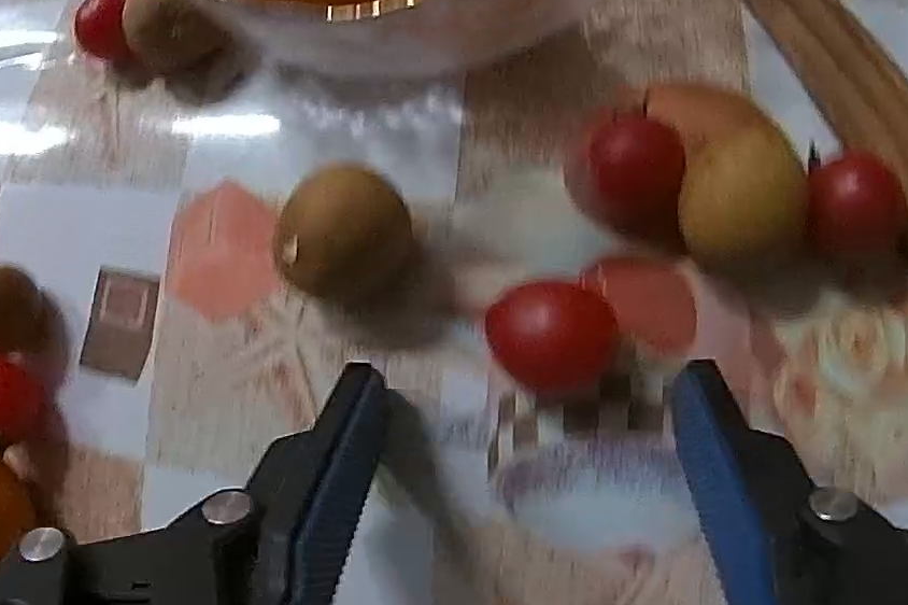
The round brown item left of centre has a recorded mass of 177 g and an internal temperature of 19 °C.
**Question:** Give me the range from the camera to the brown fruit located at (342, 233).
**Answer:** ~0.112 m

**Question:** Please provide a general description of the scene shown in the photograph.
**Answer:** Several rounded, fruit-like items in red, brown and yellowish tones are scattered across a glossy, patterned surface. Part of a pale, rounded container is visible at the top, and a gripper appears in the foreground. Light reflects off the surface towards the upper left.

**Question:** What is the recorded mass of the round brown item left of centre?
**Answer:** The recorded mass of the round brown item is 177 g.

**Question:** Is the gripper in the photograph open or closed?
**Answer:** It is open.

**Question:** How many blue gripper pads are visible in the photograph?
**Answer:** Two.

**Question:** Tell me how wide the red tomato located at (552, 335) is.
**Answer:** ~0.023 m

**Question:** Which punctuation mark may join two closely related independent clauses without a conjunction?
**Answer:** The semicolon.

